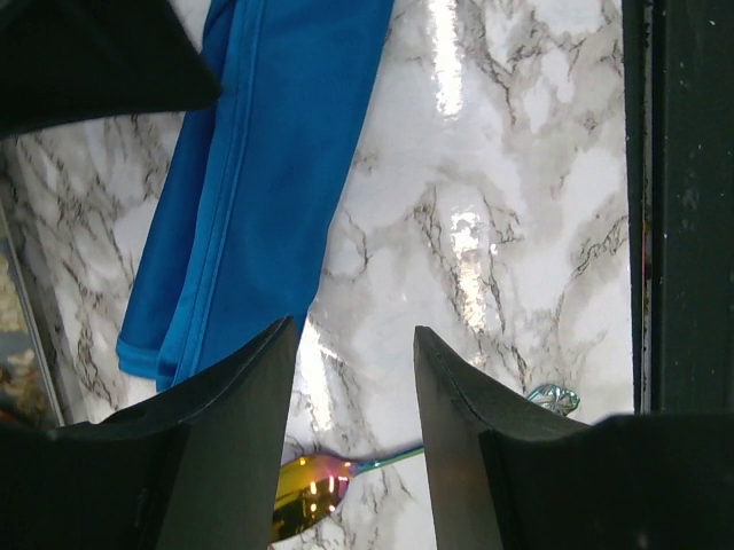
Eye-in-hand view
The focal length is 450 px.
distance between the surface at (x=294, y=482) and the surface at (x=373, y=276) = 4.6 in
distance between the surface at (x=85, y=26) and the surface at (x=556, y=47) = 8.2 in
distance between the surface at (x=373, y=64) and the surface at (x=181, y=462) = 7.8 in
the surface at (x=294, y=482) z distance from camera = 9.4 in
